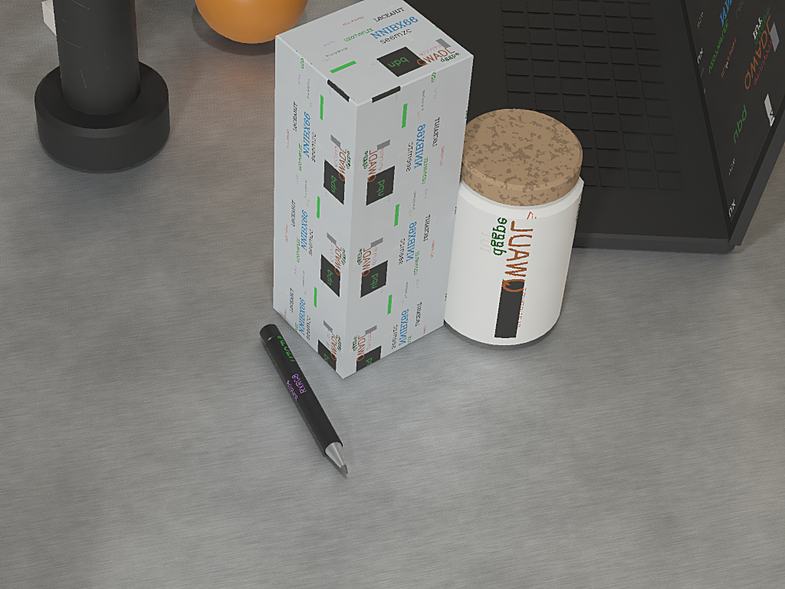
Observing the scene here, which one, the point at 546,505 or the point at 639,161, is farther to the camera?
the point at 639,161

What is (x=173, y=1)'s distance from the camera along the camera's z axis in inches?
47.78

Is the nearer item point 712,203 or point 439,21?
point 712,203

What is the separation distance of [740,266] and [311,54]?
1.137ft

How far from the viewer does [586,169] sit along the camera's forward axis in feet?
3.557

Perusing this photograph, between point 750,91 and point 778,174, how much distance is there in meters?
0.097

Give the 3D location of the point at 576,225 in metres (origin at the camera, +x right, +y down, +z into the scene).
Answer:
(0.117, -0.043, 1.046)

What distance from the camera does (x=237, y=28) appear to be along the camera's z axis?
1.146 meters

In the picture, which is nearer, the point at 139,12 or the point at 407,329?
the point at 407,329

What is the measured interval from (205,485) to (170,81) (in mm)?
357

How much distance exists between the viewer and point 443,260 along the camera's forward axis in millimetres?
950

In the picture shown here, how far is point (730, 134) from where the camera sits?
1.067 meters

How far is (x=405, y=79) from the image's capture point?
83.3cm

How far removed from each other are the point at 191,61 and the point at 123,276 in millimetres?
219

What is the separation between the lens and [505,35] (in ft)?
3.886

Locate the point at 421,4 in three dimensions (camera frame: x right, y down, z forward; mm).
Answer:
(21, -212, 1208)

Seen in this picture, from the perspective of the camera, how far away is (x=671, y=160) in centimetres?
109.6
